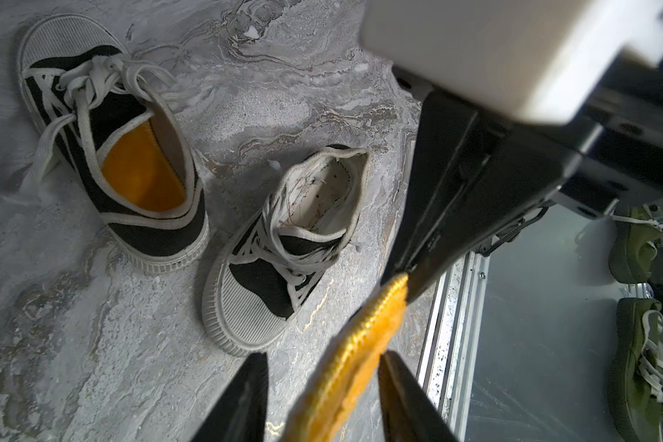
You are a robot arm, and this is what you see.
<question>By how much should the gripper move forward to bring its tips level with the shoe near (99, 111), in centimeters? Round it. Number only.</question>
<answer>18</answer>
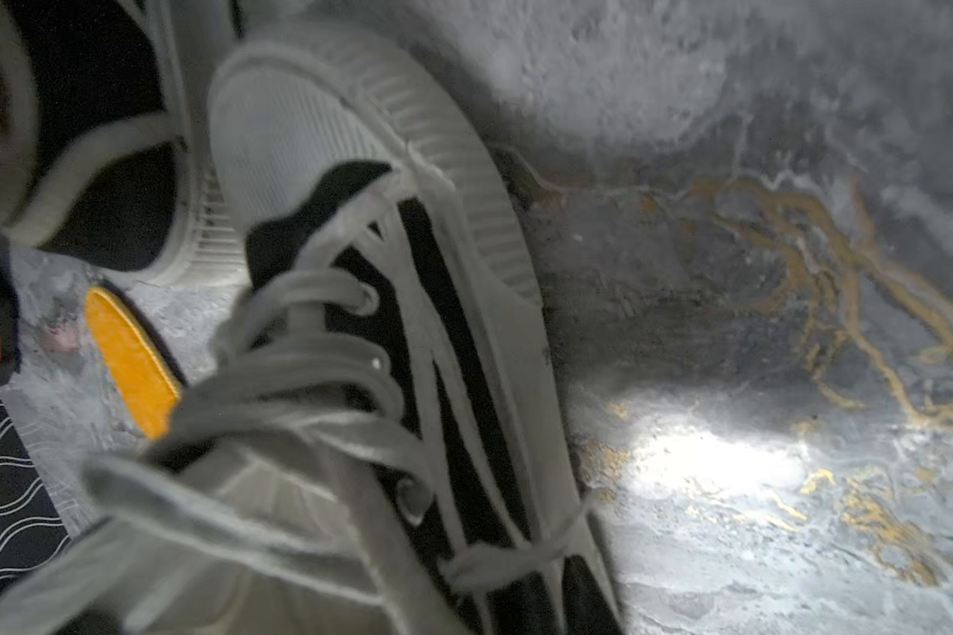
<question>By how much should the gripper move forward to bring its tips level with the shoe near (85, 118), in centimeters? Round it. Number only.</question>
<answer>9</answer>
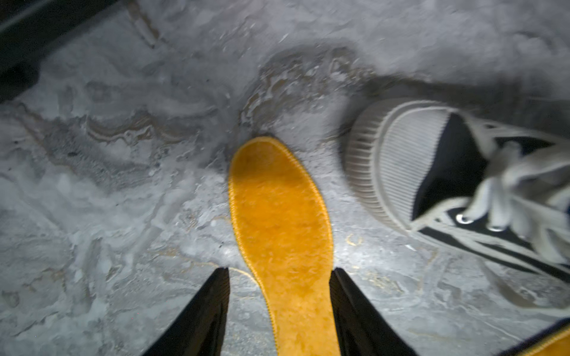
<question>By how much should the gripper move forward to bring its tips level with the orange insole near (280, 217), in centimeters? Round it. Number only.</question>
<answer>7</answer>
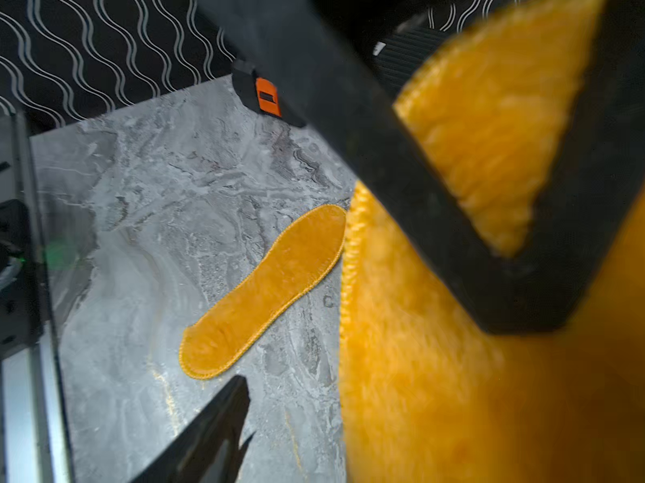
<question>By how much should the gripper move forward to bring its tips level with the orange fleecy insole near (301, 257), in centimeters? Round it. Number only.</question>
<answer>21</answer>
